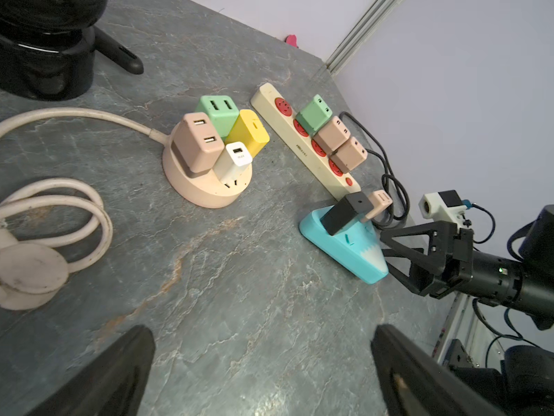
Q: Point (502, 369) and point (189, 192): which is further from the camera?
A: point (502, 369)
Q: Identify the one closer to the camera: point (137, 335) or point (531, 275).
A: point (137, 335)
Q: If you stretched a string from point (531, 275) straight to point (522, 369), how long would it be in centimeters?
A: 14.2 centimeters
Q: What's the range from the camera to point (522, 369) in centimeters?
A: 33.2 centimeters
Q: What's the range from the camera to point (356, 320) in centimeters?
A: 33.8 centimeters
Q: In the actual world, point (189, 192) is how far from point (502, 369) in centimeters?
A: 48.3 centimeters
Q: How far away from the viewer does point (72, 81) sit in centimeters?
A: 20.1 centimeters
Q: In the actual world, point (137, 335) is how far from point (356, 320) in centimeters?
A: 31.6 centimeters
